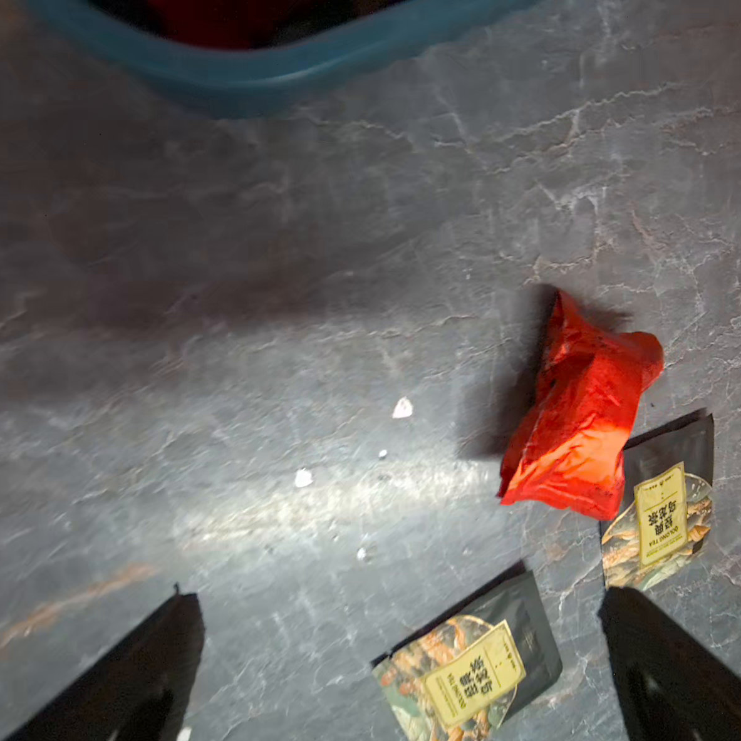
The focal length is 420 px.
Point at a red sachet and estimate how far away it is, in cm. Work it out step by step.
Position in the image: (560, 468)
Opposite edges: (554, 506), (608, 332)
Span in the image = sqrt((608 - 554)^2 + (506 - 332)^2) = 182 px
Actual span: about 7.3 cm
Depth = focal length * actual span / span in the image = 420 * 7.3 / 182 = 16.8 cm
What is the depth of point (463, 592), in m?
0.209
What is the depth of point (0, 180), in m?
0.124
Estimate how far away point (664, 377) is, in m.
0.222
